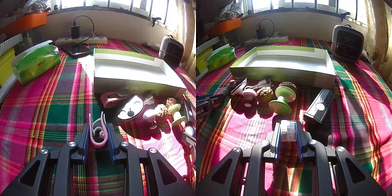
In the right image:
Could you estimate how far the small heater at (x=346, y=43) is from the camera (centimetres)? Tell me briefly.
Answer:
About 23.8 cm.
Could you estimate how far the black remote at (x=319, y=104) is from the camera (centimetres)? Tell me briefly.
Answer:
About 12.9 cm.
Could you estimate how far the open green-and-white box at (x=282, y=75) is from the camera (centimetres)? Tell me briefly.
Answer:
About 17.6 cm.
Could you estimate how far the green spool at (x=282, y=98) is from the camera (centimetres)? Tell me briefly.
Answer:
About 12.8 cm.
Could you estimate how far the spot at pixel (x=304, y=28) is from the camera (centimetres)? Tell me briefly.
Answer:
About 45.9 cm.
